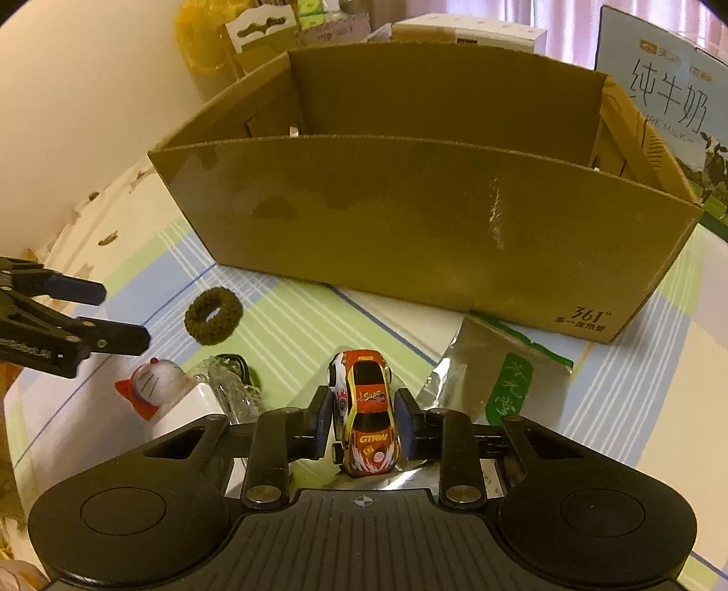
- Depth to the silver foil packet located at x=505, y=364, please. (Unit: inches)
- About 6.6 in from the camera.
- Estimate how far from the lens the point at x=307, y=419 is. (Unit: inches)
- Around 3.9 in.
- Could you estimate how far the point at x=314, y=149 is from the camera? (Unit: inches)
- That's 5.7 in.
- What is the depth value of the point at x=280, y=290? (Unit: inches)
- Somewhere near 10.1 in.
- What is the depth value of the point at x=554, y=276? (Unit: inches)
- Maybe 6.3 in.
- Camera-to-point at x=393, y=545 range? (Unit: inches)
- The point at x=393, y=545 sits about 1.8 in away.
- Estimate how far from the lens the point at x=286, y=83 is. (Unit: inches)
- Somewhere near 11.3 in.
